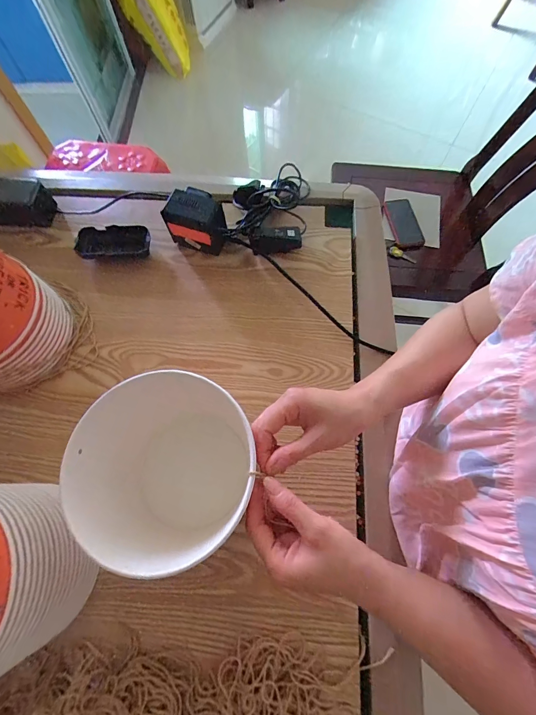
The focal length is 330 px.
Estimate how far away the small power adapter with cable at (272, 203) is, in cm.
51.4
